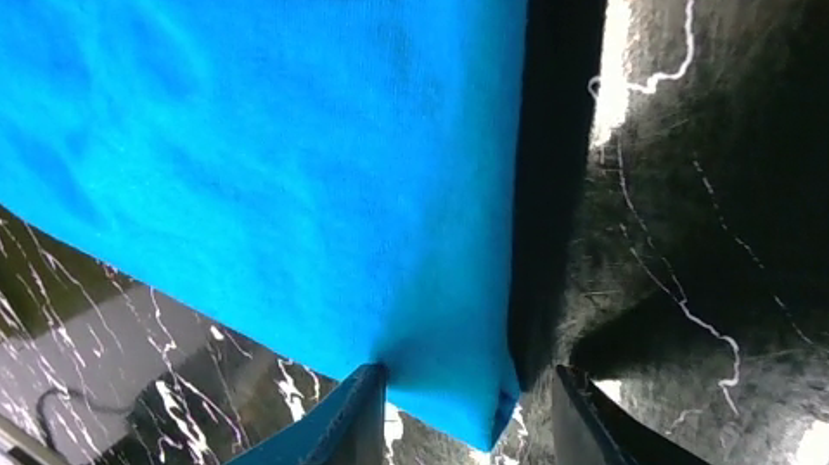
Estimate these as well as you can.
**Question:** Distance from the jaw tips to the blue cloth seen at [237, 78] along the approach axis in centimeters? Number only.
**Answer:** 3.0

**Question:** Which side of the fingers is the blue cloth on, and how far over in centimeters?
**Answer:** left: 4.2

